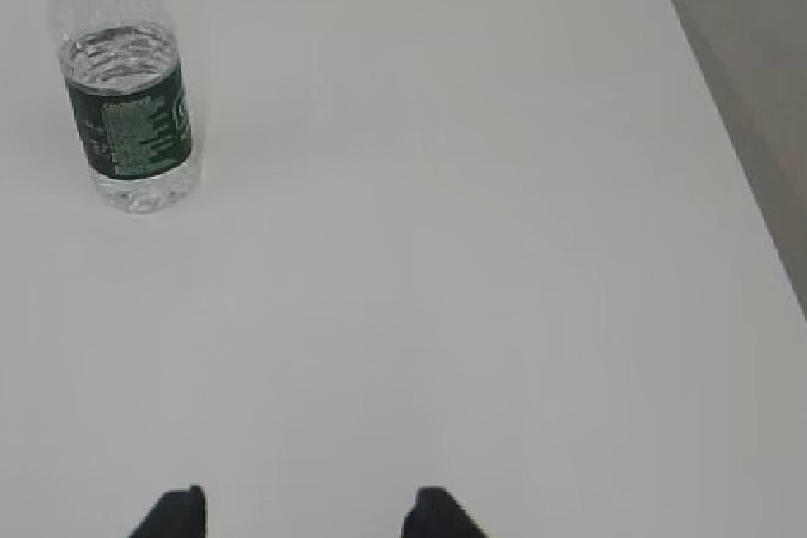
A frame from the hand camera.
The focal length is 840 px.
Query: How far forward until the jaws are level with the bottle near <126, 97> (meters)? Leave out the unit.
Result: 0.328
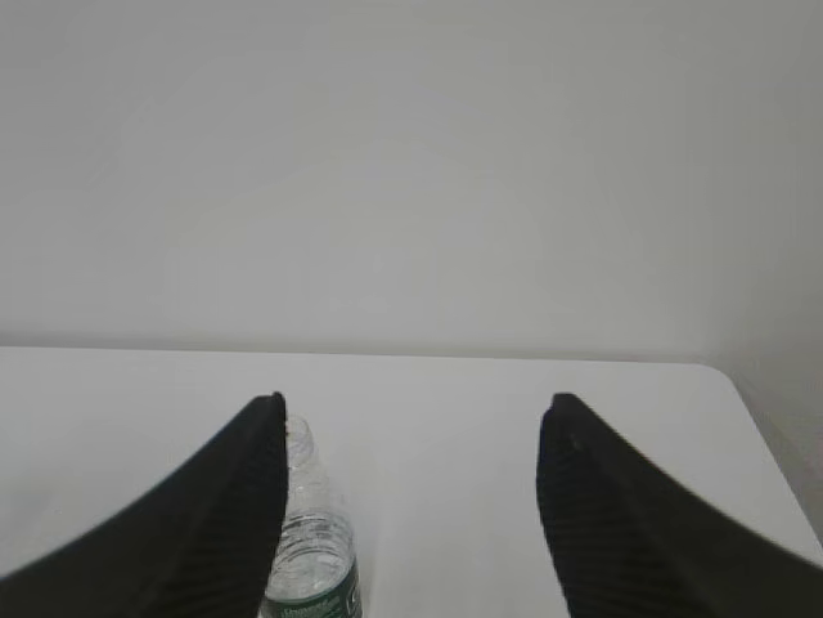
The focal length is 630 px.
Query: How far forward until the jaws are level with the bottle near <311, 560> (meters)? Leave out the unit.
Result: 0.153
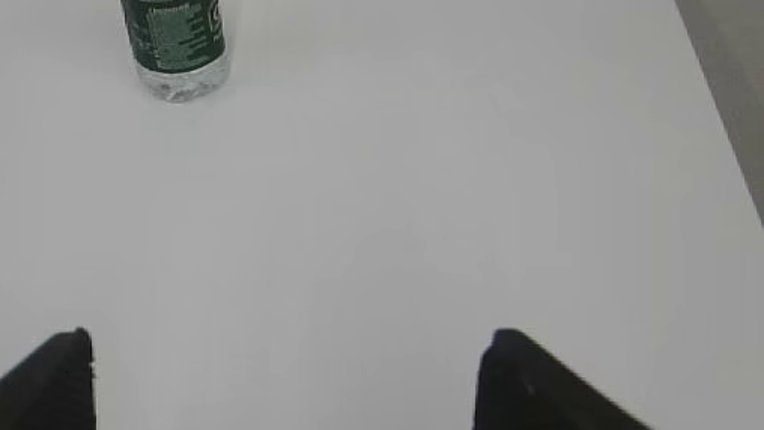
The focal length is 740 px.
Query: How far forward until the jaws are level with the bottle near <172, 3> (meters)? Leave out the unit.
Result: 0.334
